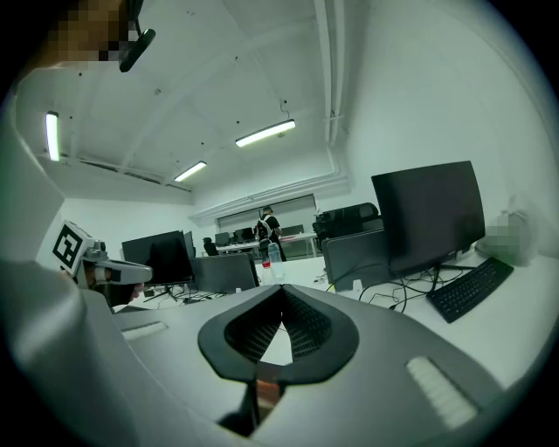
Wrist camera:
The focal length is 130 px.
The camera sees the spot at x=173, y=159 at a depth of 2.9 m.
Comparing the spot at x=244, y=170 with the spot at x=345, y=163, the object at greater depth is the spot at x=244, y=170.
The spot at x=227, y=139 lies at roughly 2.8 m from the camera.
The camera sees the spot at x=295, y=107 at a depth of 2.2 m.
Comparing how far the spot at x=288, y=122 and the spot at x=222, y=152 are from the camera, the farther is the spot at x=222, y=152.
